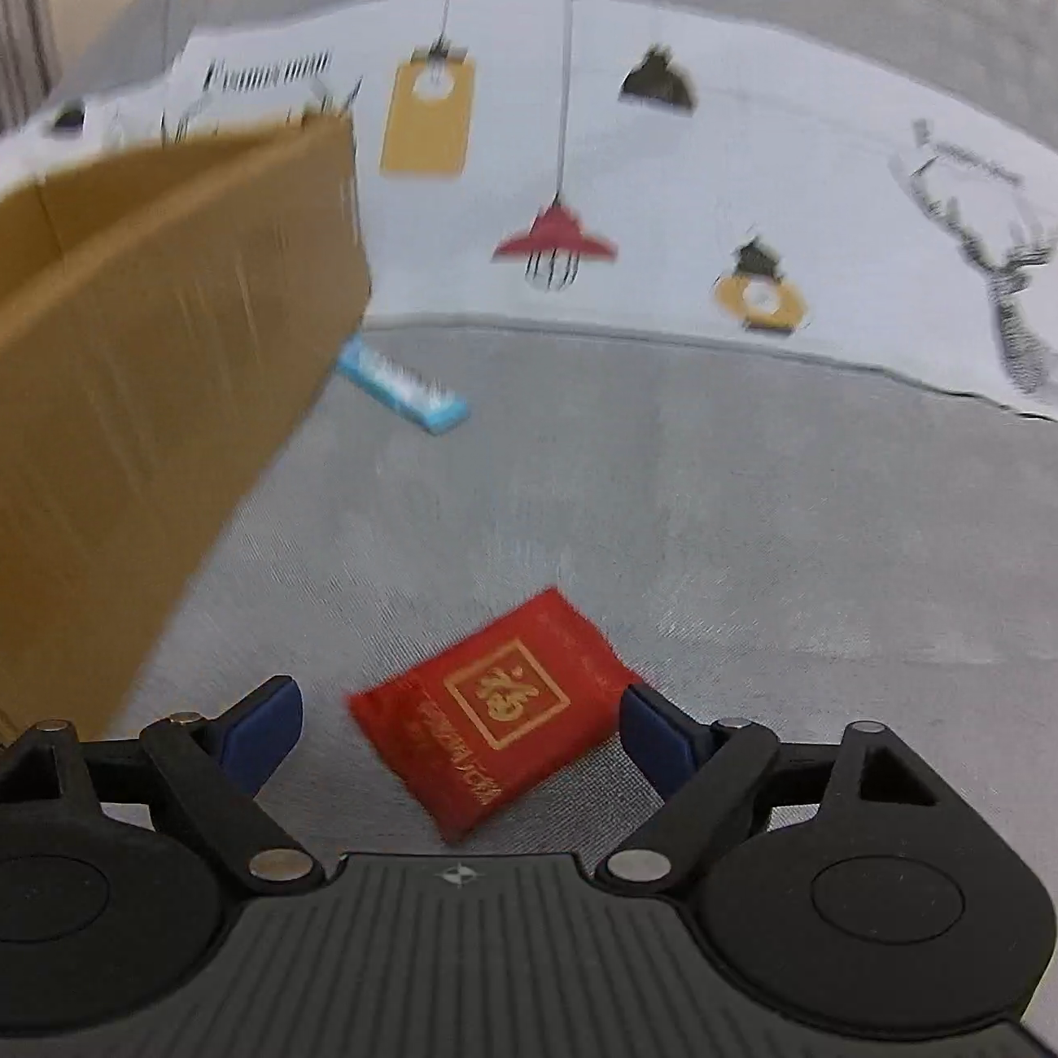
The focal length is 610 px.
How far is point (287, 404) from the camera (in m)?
0.27
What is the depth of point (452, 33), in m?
0.35
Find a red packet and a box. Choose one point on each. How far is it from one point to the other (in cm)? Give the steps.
Red packet: at (500, 710), depth ≈ 16.6 cm
Box: at (138, 325), depth ≈ 16.1 cm
Gap in the image plane ≈ 16.0 cm
Depth gap = 16.6 − 16.1 = 0.5 cm
Straight-line distance = √(gap in the image plane² + depth gap²) = √(16.0² + 0.5²) = 16.0 cm
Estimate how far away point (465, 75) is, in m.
0.35
